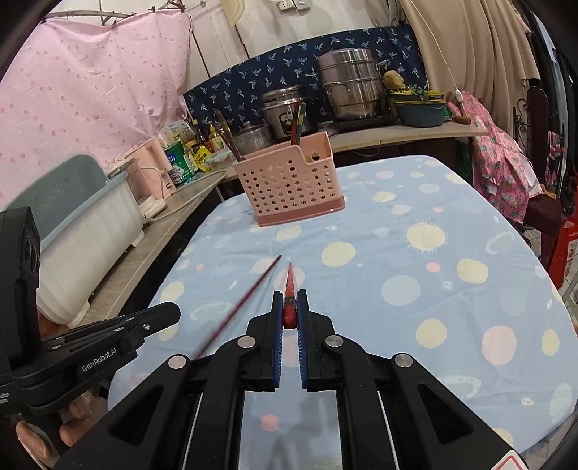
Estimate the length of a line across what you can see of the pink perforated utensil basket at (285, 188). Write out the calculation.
Physical span ≈ 18.0 cm
Edges: (246, 194), (335, 169)
Apparent span = √((335 − 246)² + (194 − 169)²) = 92 px
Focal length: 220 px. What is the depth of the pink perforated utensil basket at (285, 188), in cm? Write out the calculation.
Depth = focal length × physical span ÷ apparent span = 220 × 18.0 ÷ 92 = 43.0 cm
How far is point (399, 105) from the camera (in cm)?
69.3
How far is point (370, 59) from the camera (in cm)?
64.1
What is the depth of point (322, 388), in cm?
6.3
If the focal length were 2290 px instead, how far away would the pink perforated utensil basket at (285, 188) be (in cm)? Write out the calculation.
Depth = focal length × physical span ÷ apparent span = 2290 × 18.0 ÷ 92 = 448.0 cm
